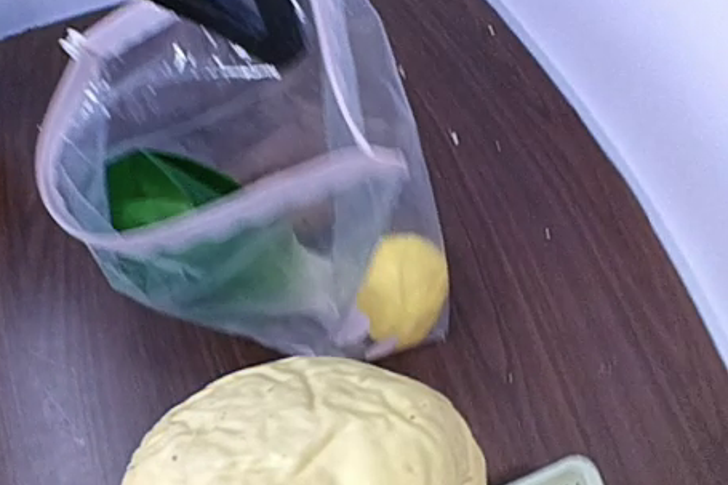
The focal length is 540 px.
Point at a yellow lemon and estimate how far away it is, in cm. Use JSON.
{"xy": [400, 298], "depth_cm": 35.7}
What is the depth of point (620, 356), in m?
0.43
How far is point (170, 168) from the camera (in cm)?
25.3
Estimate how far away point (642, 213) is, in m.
0.51
